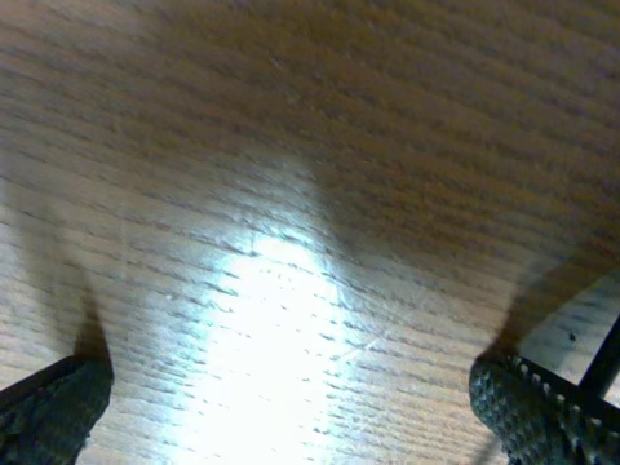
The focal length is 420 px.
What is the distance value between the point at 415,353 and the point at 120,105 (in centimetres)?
7.6

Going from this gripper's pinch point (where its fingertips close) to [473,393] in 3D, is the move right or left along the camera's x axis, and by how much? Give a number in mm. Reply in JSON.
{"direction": "right", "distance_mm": 41}

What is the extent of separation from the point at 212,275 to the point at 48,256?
0.032 m

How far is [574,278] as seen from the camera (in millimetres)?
84

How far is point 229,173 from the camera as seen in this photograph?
0.073m

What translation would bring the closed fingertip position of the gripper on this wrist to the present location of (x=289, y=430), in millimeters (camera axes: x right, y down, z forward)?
(-1, 15, 7)

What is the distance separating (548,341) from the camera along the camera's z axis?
0.091 meters

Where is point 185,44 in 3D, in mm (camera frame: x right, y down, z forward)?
(-19, -29, 63)

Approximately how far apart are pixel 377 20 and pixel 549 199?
4.4cm

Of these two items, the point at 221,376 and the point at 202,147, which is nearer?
the point at 202,147

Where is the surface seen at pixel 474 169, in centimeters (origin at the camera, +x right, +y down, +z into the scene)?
(2.8, -1.1, 7.3)

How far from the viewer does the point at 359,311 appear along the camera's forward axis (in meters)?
0.087

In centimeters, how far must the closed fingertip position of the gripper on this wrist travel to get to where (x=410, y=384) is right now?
2.7

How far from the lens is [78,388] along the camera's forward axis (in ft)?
0.286

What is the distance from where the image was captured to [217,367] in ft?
0.304

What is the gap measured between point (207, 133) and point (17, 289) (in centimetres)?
5.2

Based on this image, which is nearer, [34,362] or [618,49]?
[618,49]

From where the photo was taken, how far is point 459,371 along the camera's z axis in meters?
0.095

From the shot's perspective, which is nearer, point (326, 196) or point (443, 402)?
point (326, 196)

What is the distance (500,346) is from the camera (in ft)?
0.301

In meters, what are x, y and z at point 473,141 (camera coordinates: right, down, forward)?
(0.027, -0.015, 0.071)

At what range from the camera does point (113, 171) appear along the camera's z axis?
7.2cm

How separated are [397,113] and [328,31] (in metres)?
0.017

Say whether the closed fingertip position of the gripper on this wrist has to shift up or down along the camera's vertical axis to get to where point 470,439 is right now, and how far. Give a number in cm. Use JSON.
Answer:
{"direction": "down", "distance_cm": 1.8}

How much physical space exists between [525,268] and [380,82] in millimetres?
46
